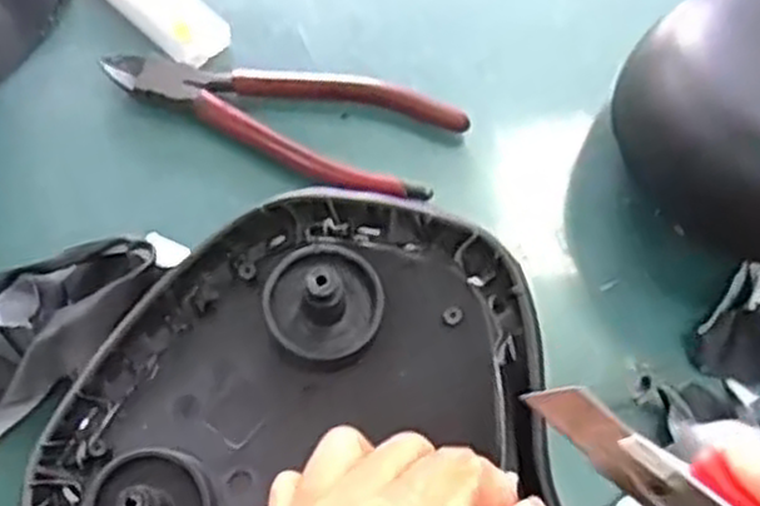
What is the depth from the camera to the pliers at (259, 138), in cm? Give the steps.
Opposite edges: (101, 67), (470, 129)
True size parallel to the image plane ≈ 16.4 cm
Apparent size = √((470 - 101)² + (129 - 67)²) = 374 px
Focal length ≈ 870 px
Distance from the camera = focal length × true size / apparent size = 870 × 16.4 / 374 = 38.1 cm
